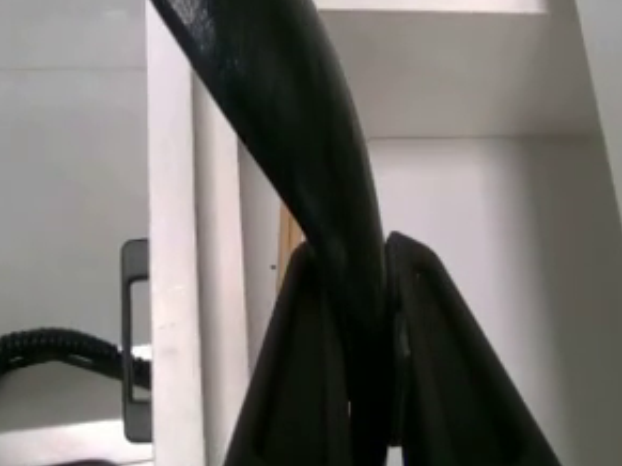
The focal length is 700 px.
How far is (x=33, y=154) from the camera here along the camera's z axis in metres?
0.82

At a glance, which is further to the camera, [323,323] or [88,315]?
[88,315]

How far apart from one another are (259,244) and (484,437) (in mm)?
356

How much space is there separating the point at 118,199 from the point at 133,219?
0.03m

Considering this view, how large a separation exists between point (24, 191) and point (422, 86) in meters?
0.57

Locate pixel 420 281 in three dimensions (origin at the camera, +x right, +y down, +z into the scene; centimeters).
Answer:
(1.6, 0.7, 10.2)

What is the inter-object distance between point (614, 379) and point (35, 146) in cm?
68.5

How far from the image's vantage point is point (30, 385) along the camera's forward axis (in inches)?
20.98

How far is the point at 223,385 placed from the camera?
263 millimetres

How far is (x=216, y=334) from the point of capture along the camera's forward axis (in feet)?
0.87

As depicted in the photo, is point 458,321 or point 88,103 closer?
point 458,321

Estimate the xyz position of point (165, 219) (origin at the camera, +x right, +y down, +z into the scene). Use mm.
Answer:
(-54, -5, 262)

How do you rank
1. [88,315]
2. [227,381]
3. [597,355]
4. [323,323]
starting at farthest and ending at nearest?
[88,315] → [597,355] → [227,381] → [323,323]

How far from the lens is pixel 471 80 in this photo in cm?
38.5

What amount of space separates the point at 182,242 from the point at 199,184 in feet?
0.10

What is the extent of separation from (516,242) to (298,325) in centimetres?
32.4

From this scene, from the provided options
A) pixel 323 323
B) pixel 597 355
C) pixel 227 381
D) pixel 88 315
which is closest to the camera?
pixel 323 323

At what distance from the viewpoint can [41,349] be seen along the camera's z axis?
55.1 cm

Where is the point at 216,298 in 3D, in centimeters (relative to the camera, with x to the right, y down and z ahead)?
(-3.7, 2.6, 27.1)

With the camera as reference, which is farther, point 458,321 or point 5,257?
point 5,257

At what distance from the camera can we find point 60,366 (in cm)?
54.6

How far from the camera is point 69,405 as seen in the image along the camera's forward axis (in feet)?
1.72

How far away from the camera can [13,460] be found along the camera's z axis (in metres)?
0.50
